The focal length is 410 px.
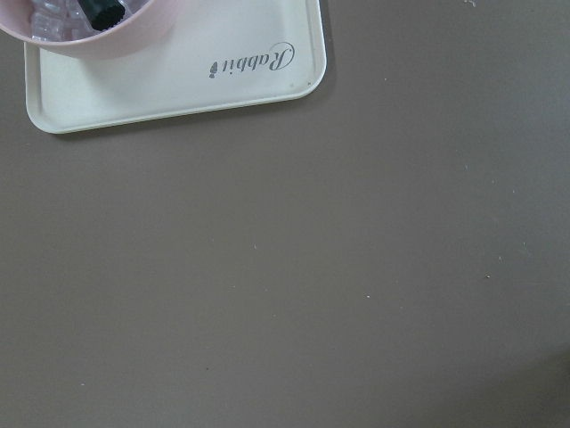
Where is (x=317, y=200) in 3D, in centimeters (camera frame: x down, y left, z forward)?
(-1.5, -3.0, 39.3)

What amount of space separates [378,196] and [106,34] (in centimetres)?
26.7

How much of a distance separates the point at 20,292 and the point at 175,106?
0.795 feet

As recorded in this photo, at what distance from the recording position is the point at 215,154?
407 mm

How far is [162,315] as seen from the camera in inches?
15.63

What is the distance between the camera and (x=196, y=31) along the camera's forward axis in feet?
1.368

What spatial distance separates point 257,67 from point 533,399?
39.3 centimetres

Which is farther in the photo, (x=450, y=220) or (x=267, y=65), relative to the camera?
(x=267, y=65)

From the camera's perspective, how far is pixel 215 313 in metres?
0.392

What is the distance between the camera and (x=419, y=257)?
37.9cm

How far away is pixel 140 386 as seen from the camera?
0.392 meters

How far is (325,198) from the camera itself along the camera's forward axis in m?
0.392

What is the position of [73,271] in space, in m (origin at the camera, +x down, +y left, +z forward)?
(0.054, 0.210, 0.410)

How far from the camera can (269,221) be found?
396 mm

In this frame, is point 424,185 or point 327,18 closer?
point 424,185

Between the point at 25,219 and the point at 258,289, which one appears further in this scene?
the point at 25,219

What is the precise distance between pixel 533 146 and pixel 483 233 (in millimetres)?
93

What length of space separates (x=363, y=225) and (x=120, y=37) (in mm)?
266

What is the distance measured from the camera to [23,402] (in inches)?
15.81

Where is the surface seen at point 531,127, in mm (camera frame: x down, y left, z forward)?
(-82, -226, 380)

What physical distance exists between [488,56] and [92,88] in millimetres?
390
